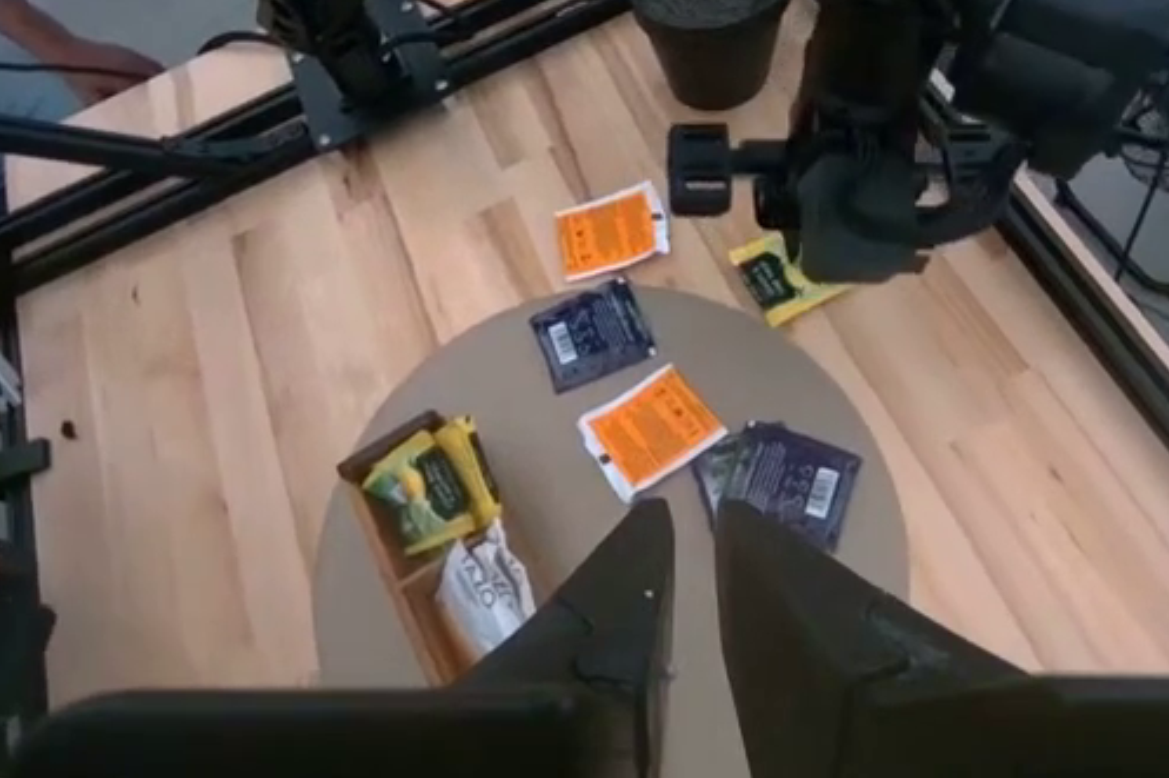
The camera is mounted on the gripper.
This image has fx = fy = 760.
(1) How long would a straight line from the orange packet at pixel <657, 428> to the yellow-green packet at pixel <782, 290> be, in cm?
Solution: about 13 cm
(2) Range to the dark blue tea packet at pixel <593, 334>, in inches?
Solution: about 21 in
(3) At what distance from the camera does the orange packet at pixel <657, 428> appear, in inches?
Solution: about 20 in
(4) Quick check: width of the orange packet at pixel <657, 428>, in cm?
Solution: about 8 cm
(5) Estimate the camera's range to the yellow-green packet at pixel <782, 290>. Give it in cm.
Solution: about 53 cm
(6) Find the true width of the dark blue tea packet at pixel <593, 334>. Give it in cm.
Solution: about 7 cm
